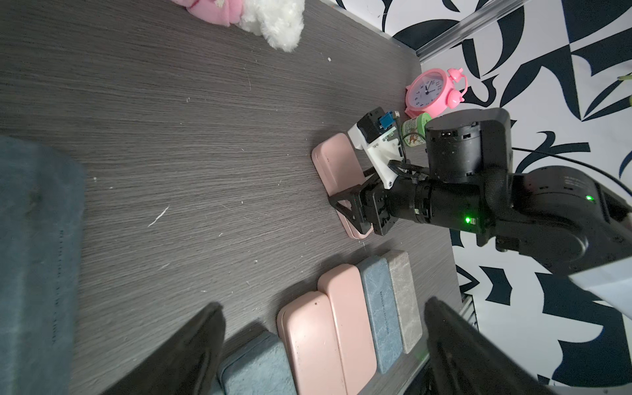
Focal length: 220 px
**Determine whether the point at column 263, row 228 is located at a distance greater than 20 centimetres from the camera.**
yes

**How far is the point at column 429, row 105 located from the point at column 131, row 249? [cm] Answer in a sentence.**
From the point at column 429, row 105 to the point at column 131, row 249 it is 58.3 centimetres.

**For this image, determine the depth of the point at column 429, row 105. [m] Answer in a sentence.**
The camera is separated from the point at column 429, row 105 by 0.519 metres.

